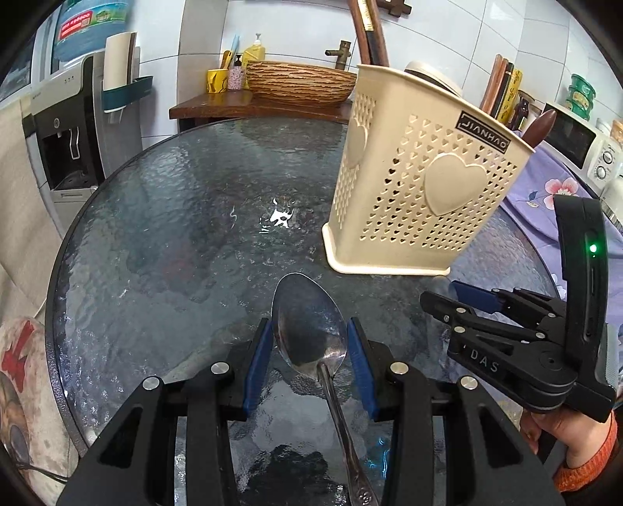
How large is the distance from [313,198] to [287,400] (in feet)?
0.70

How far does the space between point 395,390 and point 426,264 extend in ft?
0.53

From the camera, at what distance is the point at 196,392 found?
0.207 feet

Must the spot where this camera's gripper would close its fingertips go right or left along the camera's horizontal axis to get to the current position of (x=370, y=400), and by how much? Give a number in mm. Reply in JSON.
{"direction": "right", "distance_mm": 21}

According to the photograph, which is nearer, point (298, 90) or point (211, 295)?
point (211, 295)

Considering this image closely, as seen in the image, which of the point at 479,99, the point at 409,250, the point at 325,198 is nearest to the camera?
the point at 409,250

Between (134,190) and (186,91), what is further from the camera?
(186,91)

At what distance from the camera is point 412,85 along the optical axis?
8.7 centimetres

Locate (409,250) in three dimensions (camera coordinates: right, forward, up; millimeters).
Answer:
(82, 188, 9)

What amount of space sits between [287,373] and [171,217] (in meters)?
0.19

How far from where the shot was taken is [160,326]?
13.8 cm

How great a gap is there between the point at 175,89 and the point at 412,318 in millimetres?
878

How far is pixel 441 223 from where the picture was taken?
16.5 centimetres

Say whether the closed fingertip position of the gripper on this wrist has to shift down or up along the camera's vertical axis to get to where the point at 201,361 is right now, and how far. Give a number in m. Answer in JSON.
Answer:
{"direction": "down", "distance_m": 0.028}

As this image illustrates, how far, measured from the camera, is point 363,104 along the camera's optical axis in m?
0.13

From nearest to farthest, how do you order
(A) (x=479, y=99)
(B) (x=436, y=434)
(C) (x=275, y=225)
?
(B) (x=436, y=434)
(C) (x=275, y=225)
(A) (x=479, y=99)

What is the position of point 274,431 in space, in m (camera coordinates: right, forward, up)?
(-0.021, 0.111, -0.097)

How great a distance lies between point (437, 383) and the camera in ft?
0.23

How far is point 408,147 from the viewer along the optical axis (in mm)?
115

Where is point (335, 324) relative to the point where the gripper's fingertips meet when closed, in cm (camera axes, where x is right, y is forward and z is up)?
(1.5, 0.8, -0.2)

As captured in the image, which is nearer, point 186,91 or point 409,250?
point 409,250

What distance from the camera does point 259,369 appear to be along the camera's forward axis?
8.8 centimetres

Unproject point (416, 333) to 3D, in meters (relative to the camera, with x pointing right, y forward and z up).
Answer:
(0.083, 0.170, -0.057)

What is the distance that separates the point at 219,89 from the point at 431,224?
3.245 feet

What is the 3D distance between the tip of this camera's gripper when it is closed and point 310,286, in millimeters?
32

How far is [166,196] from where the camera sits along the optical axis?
0.23m
